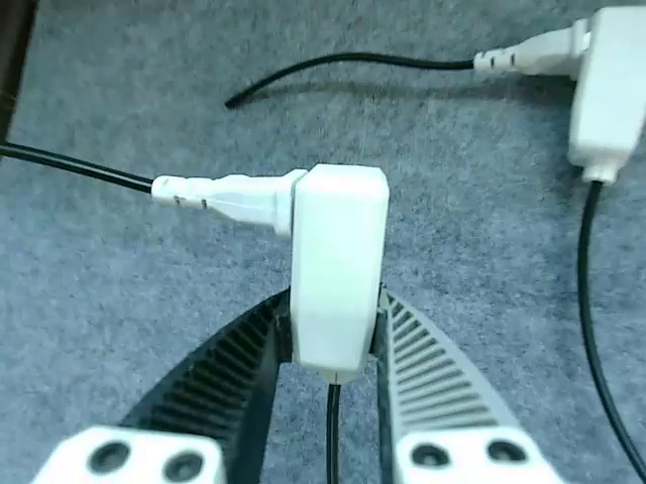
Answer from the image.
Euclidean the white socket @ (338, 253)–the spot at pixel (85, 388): 21.3 cm
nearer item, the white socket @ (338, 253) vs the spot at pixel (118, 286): The white socket @ (338, 253)
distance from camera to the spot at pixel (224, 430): 8.3 cm
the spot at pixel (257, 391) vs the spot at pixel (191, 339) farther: The spot at pixel (191, 339)
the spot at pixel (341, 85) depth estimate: 22.4 cm
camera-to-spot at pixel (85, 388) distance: 25.6 cm
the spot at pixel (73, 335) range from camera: 26.7 cm
